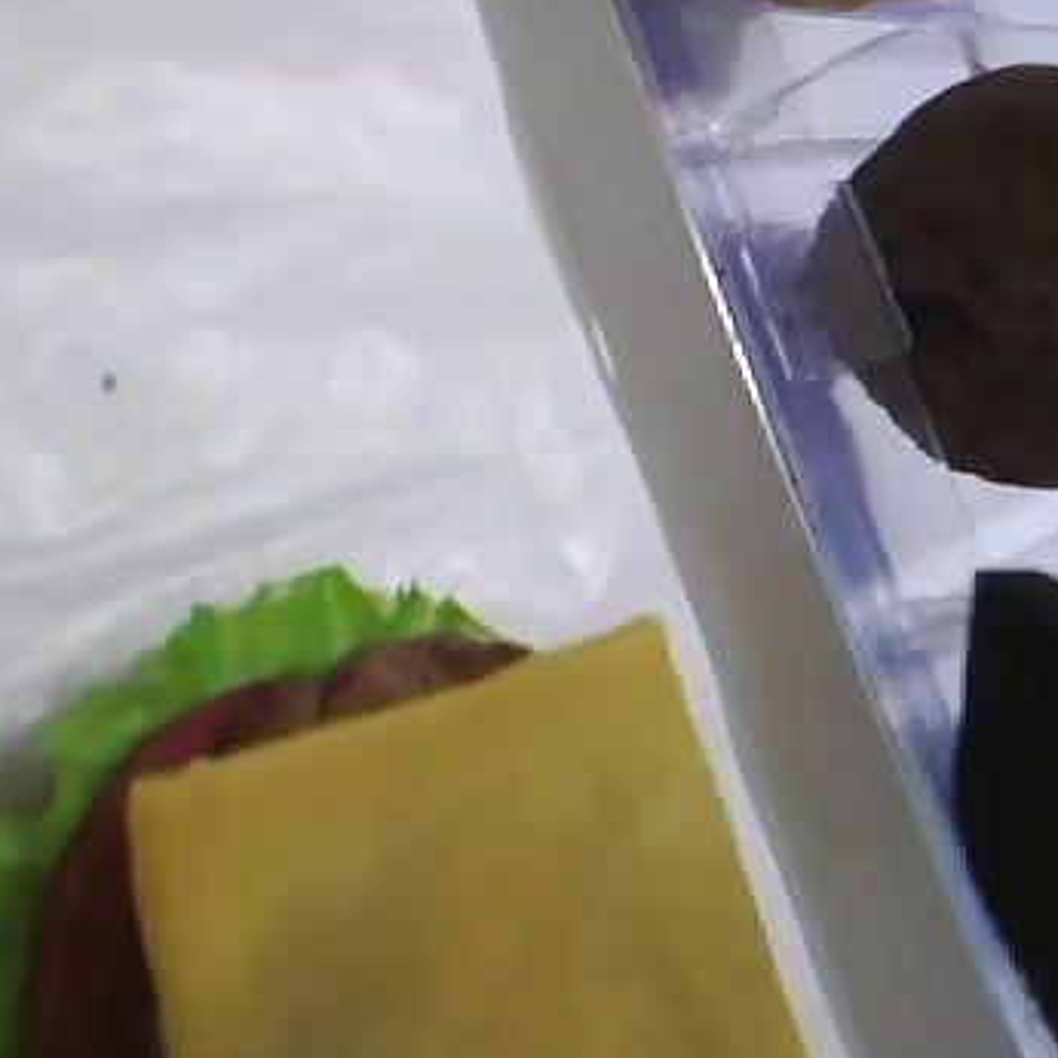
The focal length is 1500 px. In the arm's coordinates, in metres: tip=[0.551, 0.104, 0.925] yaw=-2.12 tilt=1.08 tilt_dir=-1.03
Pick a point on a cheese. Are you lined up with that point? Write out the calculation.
Cheese: pixel (467, 927)
Going straight down, the gripper lands at: (133, 794)
Gap right in the picture: about 0.044 m
Gap up in the picture: about -0.009 m
Picture right, in the arm's axes = (cos(yaw), sin(yaw)) = (cos(-2.12), sin(-2.12)) = (-0.522, -0.853)
Picture up, in the arm's axes = (-sin(yaw), cos(yaw)) = (0.853, -0.522)
Move = gap right * picture right + gap up * picture up = 0.044 * (-0.522, -0.853) + (-0.009) * (0.853, -0.522) = (-0.031, -0.033) m
Target = tip + move = (0.551, 0.104) + (-0.031, -0.033) = (0.520, 0.071) m
Distance to move = sqrt((-0.031)^2 + (-0.033)^2) = 0.045 m
Lined up (within 0.02 m)? 0.045 >= 0.02, so no
